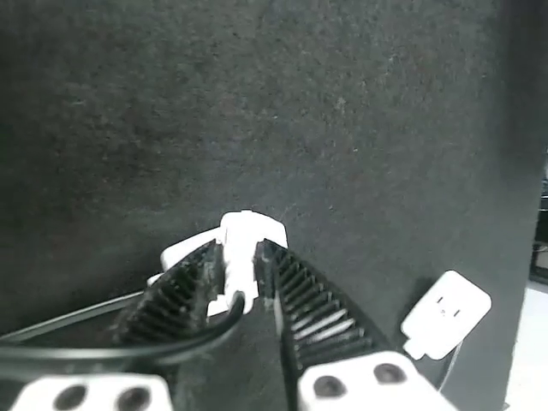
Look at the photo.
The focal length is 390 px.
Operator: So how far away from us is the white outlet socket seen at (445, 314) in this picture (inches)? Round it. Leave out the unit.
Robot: 9
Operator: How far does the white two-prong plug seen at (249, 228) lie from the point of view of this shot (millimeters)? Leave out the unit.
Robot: 136
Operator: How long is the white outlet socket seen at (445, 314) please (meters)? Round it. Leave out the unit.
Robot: 0.06
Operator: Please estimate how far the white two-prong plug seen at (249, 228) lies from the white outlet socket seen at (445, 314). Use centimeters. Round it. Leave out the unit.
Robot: 16
